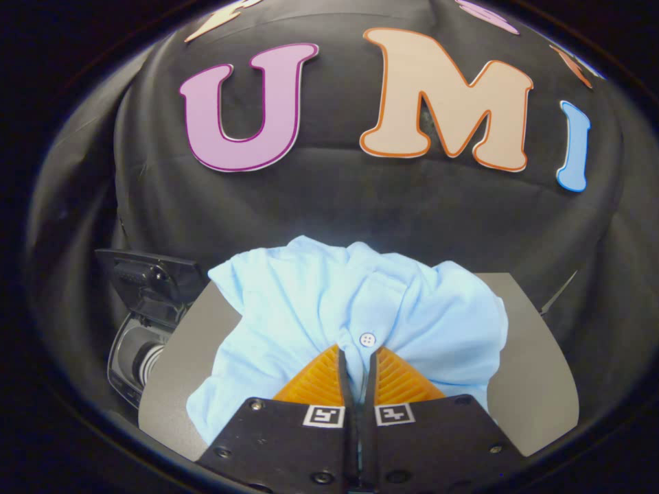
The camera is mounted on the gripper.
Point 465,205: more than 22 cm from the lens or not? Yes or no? yes
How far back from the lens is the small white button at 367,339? ~12.6 cm
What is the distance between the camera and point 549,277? ~42.0 cm
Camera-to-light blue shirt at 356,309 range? ~14.3 cm
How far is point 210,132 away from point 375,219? ~38.3 cm
